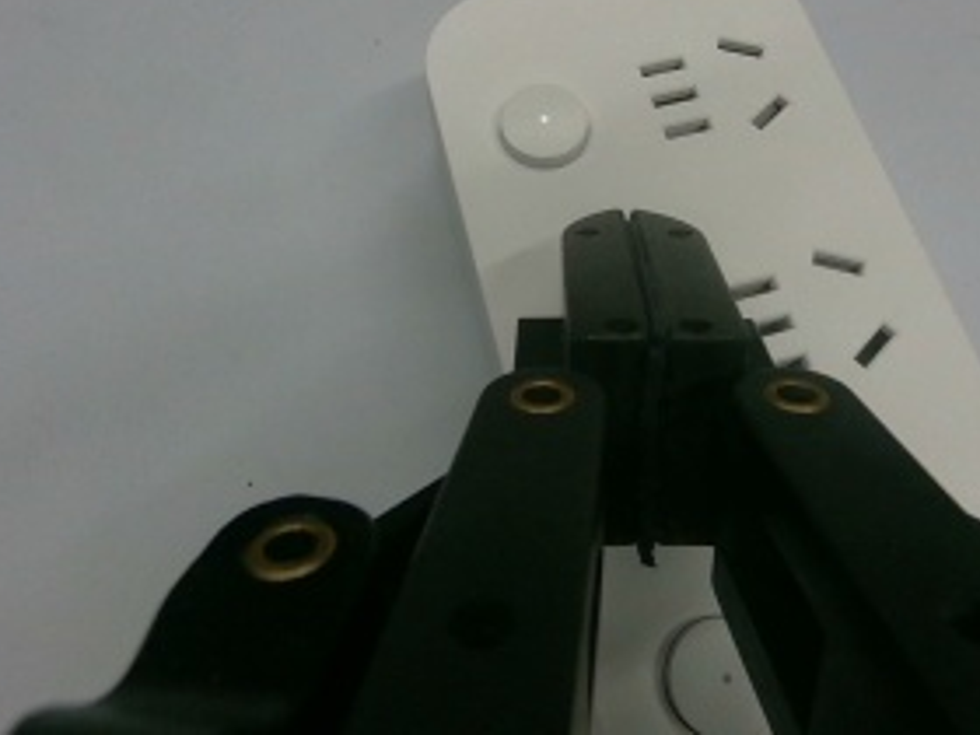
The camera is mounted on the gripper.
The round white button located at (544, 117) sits 12.6 cm from the camera.
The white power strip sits 13.0 cm from the camera.
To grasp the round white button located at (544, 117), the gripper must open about 1.4 cm.
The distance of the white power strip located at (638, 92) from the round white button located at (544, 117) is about 1.7 cm.
